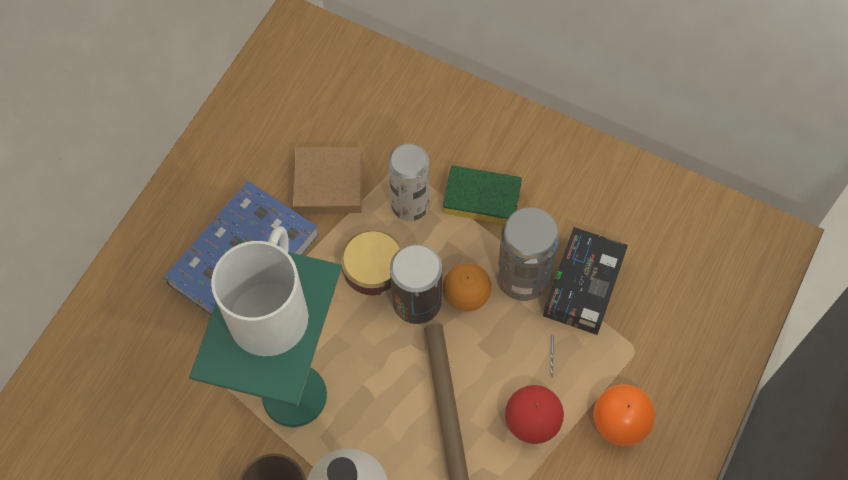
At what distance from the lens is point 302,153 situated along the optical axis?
1.648m

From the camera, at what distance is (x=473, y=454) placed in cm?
149.1

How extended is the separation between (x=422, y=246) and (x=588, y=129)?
36.1 centimetres

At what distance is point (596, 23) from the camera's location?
5.491ft

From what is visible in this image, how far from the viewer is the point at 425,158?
4.979ft

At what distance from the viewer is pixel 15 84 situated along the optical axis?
8.213 ft

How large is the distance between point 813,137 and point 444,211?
532 millimetres

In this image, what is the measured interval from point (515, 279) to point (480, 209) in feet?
0.454

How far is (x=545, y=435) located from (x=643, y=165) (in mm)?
440

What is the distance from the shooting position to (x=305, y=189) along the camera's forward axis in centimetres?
162.4

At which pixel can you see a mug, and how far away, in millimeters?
(260, 293), 1277 millimeters

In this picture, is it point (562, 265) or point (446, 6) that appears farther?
point (446, 6)

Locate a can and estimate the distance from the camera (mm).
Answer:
(416, 283), 1458 mm

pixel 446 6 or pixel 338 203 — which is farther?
pixel 446 6

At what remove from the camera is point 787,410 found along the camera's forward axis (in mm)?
1751

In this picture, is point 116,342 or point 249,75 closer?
point 116,342

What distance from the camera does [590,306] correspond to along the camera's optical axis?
1.531m

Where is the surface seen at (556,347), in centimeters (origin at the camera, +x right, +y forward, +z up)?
(17.5, 155.0, -14.2)

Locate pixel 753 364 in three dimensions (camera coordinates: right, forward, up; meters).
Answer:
(0.434, 1.541, -0.164)
